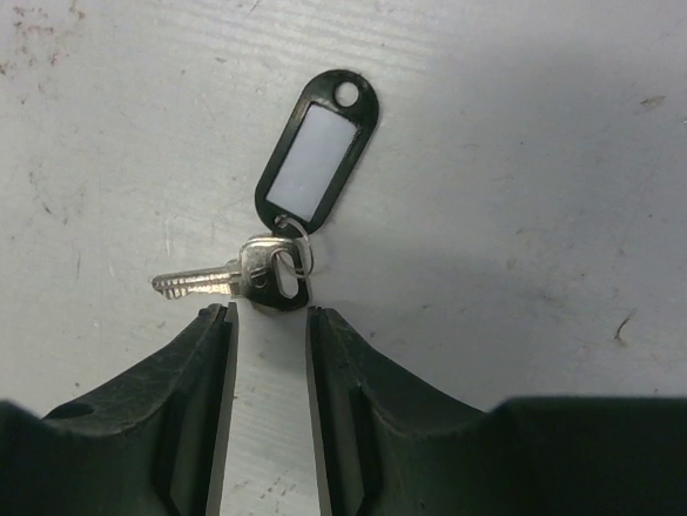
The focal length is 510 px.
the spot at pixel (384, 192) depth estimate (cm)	14.4
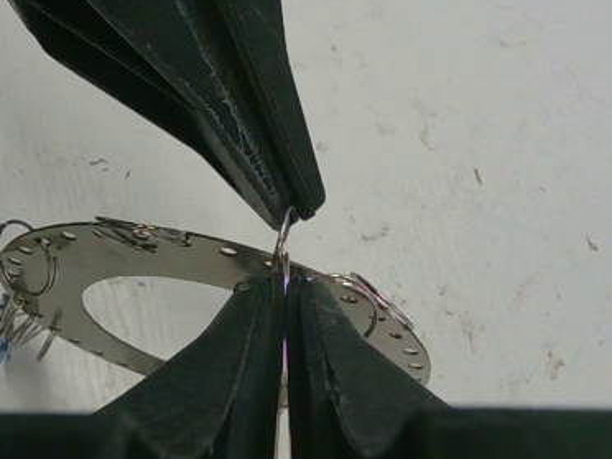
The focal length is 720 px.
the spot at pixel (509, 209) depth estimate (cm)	46.3
